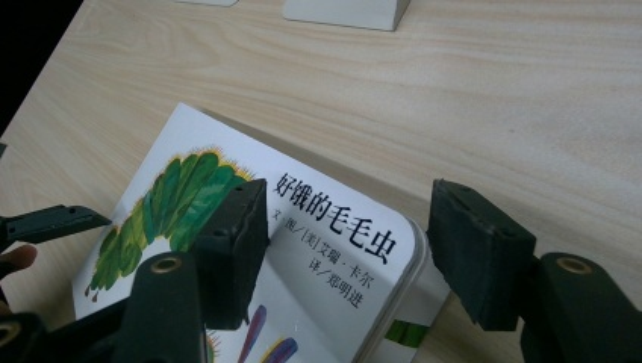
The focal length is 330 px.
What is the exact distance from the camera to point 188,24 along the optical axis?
257 millimetres

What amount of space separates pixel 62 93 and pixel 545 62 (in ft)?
1.33

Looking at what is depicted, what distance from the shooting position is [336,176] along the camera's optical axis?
6.10 inches

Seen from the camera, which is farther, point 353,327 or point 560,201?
point 560,201

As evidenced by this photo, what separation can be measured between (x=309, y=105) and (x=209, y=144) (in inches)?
2.24

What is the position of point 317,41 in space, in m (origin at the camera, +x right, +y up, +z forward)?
(-0.001, 0.080, 0.186)

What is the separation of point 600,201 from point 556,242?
19 millimetres

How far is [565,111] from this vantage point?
0.388 ft

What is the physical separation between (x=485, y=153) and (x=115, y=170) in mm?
245

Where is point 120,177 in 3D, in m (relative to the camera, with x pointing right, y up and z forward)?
(-0.145, 0.003, 0.238)

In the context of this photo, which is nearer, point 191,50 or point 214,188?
point 214,188

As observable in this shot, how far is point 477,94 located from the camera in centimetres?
13.5

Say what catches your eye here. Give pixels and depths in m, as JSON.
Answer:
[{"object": "caterpillar", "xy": [173, 204], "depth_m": 0.173}]

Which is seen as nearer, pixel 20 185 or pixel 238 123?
pixel 238 123

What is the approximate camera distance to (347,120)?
0.16m

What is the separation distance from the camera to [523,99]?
12.6cm

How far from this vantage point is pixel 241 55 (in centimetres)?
21.4

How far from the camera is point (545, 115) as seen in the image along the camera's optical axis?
121 millimetres
